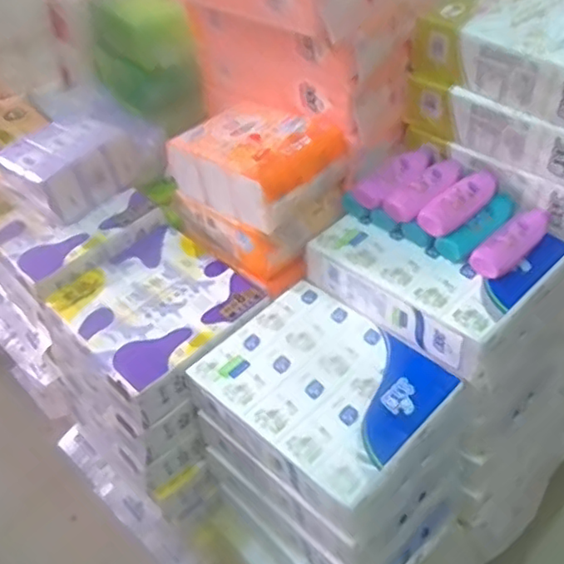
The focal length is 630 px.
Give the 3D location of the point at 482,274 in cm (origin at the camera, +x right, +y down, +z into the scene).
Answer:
(29.3, -1.0, 92.5)

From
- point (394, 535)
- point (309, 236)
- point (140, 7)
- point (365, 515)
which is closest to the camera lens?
point (365, 515)

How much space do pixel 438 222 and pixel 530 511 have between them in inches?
24.36

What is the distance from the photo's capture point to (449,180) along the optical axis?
1.008m

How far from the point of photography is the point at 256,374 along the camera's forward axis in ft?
3.079

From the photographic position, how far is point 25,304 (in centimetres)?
112.9

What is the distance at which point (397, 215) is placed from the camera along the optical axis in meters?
0.976

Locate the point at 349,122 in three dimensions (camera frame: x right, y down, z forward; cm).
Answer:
(10.9, -25.6, 102.0)

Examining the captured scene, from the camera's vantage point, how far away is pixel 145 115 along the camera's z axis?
1.383 metres

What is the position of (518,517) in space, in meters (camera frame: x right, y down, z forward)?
(0.437, 0.435, 1.169)

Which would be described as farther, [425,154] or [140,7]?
[140,7]

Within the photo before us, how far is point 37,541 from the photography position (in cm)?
171.3

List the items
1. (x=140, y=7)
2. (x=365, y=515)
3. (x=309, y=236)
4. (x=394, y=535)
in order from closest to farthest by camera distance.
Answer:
(x=365, y=515) < (x=394, y=535) < (x=309, y=236) < (x=140, y=7)

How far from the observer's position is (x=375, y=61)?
3.303ft

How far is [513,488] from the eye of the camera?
1.142 m

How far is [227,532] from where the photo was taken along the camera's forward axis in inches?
45.13

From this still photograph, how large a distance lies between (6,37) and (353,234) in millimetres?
817

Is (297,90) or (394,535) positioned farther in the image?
(297,90)

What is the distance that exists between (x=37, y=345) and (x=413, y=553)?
74.2 cm

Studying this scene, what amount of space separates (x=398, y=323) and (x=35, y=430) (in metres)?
1.369

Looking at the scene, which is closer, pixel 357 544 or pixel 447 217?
pixel 357 544

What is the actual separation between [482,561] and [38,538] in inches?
46.87

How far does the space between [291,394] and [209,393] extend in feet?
0.400
